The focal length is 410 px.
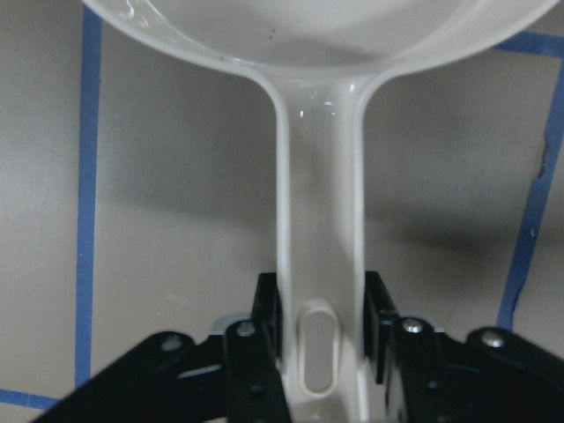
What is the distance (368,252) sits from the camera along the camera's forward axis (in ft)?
0.729

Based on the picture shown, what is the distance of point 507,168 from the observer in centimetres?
21.4

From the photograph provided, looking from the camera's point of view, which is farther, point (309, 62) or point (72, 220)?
point (72, 220)

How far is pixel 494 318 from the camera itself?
0.223m

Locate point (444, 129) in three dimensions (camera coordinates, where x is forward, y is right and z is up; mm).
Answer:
(214, 83, 42)

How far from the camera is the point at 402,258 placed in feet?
0.726

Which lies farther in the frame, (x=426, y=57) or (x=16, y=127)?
(x=16, y=127)

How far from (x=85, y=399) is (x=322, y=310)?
8.8cm

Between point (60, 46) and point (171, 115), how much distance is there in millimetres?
72

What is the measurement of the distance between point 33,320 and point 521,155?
287 mm

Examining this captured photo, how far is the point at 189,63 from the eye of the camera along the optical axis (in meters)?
0.217

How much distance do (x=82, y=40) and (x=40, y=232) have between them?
0.109m

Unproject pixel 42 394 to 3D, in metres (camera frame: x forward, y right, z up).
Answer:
(0.242, -0.145, -0.110)

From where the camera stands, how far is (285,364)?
0.474 feet

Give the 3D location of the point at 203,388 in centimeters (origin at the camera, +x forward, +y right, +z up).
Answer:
(10.2, -2.1, -4.5)

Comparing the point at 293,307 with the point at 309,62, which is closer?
the point at 293,307

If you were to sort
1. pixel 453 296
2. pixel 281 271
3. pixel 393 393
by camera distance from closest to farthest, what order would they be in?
pixel 393 393, pixel 281 271, pixel 453 296

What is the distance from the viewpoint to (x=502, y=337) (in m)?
0.105

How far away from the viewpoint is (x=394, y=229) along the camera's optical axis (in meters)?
0.220

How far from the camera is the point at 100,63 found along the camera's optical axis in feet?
0.721

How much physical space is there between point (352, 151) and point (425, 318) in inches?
2.63

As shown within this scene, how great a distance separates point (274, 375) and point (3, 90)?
23.0cm

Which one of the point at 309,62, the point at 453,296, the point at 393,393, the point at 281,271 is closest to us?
the point at 393,393
